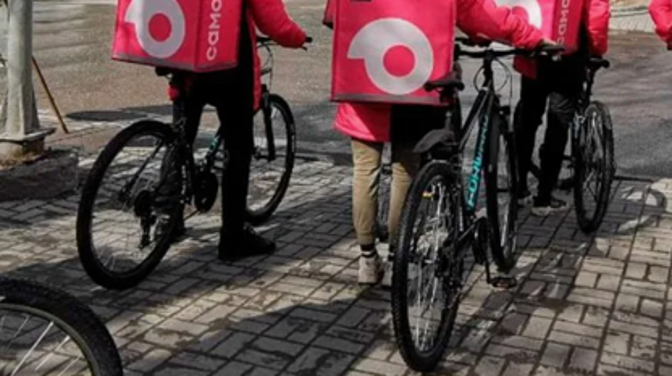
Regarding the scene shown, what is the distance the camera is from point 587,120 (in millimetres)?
6307

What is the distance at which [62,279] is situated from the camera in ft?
16.2

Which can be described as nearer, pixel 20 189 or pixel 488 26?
pixel 488 26

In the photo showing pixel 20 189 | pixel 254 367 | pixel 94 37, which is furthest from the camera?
pixel 94 37

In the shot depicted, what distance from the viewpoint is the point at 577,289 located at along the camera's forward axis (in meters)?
5.16

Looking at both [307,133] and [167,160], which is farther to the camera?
[307,133]

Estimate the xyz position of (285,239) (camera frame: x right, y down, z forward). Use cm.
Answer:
(-28, 28, 583)

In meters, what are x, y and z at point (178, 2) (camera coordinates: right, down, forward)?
(-0.72, -0.85, 4.76)

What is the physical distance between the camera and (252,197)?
241 inches

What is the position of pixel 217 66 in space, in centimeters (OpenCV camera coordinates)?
(-55, -56, 483)

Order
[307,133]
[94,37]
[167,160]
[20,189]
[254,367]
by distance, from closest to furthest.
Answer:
[254,367] → [167,160] → [20,189] → [307,133] → [94,37]

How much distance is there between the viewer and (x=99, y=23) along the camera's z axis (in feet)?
72.6

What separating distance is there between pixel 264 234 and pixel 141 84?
711 cm

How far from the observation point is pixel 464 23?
14.6 ft

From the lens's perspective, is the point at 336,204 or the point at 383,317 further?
the point at 336,204

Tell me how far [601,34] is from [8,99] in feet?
11.8

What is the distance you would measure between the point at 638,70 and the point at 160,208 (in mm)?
12963

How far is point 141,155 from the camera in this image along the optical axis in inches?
190

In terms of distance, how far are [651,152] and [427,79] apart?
5.36m

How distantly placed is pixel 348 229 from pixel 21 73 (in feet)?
7.33

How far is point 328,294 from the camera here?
16.1ft

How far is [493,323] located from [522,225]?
5.88 ft

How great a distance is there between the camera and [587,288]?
17.0 ft
